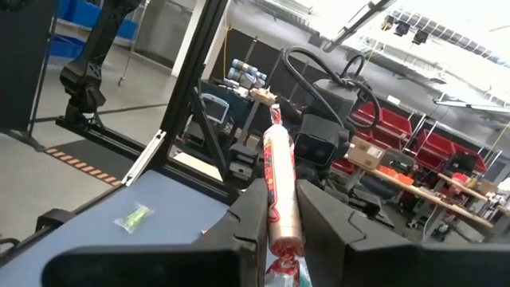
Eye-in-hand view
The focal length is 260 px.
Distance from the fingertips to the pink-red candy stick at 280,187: 1 cm.
